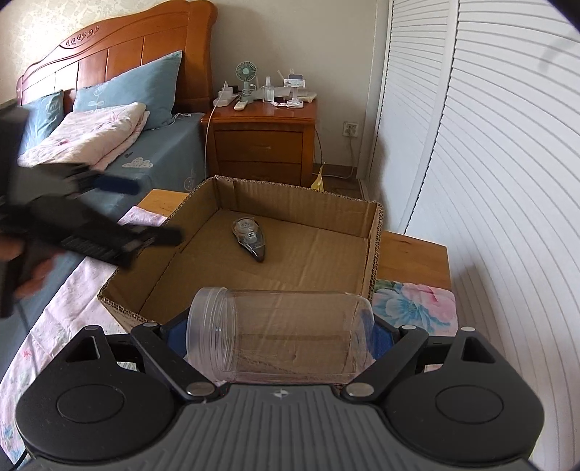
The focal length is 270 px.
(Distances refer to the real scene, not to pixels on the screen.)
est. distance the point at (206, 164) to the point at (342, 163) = 0.790 metres
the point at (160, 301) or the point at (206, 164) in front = The point at (160, 301)
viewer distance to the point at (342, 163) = 1.510 metres
